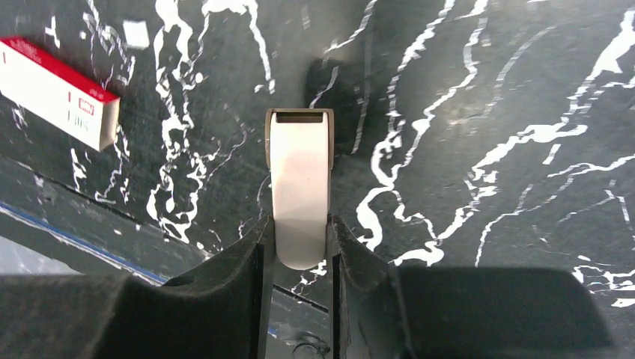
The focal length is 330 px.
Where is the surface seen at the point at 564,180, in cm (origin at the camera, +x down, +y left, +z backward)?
(-0.1, -12.4, -16.2)

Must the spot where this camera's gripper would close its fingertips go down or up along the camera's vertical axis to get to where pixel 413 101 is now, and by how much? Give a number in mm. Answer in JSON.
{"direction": "up", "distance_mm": 57}

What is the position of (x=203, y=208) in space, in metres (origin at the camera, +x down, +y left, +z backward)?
(0.019, 0.085, -0.239)

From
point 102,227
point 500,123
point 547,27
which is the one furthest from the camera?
point 102,227

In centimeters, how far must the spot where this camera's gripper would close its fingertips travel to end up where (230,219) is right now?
10.7

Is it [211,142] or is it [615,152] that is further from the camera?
[211,142]

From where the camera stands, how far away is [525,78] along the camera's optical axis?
0.462 ft

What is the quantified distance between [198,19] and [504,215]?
7.63 inches

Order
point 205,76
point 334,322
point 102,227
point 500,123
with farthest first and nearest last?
point 102,227
point 205,76
point 500,123
point 334,322

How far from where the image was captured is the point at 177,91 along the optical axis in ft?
0.618

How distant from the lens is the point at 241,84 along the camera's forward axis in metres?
0.176

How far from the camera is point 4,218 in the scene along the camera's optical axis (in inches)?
12.53

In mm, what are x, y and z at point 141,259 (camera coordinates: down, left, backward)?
(73, 166, -303)

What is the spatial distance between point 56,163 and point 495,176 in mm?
310

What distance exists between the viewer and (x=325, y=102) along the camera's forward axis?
0.170m

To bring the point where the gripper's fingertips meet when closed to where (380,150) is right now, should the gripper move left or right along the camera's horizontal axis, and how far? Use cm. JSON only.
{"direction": "right", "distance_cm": 4.2}

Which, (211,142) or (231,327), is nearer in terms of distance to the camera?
(231,327)

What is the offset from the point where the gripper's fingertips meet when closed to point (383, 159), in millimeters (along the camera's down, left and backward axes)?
(-30, -44, -31)

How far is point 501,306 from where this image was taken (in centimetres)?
3.1

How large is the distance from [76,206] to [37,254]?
0.126m

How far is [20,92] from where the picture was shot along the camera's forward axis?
0.199m

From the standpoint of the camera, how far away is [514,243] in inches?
7.48

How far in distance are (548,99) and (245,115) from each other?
0.150 m

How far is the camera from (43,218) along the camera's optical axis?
0.305 m

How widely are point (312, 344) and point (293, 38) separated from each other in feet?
0.898

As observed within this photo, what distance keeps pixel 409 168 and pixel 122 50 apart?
0.175 metres

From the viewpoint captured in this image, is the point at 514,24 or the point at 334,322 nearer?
the point at 334,322
